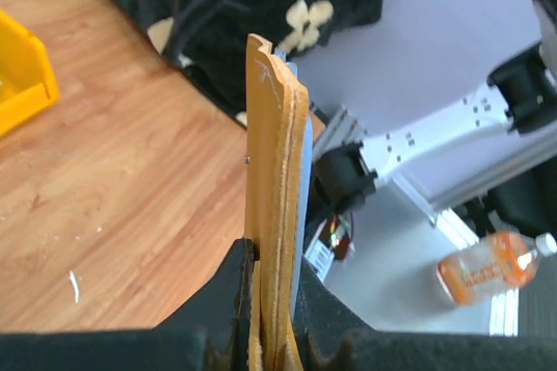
### I'm curious how wide the orange bottle located at (489, 268) is. No need to be exact.
91 millimeters

